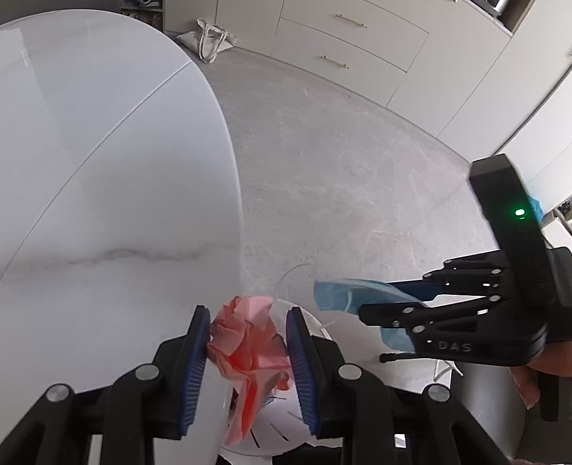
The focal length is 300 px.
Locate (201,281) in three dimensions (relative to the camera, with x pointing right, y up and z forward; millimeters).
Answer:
(-66, -38, 224)

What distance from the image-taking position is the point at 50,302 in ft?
0.584

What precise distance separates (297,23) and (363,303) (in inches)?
67.01

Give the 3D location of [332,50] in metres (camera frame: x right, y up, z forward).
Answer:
(0.304, 1.051, 1.480)

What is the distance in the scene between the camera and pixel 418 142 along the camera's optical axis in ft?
5.449

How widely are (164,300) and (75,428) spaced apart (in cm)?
16.5

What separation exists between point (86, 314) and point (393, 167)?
153.9 centimetres

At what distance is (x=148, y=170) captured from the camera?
0.840 ft

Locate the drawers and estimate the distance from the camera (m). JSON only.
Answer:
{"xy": [349, 24], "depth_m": 1.308}

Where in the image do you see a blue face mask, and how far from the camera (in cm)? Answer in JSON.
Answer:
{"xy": [344, 293], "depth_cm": 24.0}

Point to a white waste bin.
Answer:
(320, 326)

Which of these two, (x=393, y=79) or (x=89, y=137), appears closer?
(x=89, y=137)

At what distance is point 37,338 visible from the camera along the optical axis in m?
0.162

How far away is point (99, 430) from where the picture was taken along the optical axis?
5.4cm

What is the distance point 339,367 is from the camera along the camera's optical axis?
7.8 cm

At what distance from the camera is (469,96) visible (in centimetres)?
136.8

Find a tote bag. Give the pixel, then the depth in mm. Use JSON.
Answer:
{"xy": [209, 39], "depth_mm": 1513}

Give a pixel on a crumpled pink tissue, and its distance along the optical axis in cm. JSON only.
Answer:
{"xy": [247, 348], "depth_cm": 10.6}

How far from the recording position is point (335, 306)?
24.6cm

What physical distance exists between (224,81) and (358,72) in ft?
2.557

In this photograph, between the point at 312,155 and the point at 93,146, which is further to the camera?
the point at 312,155
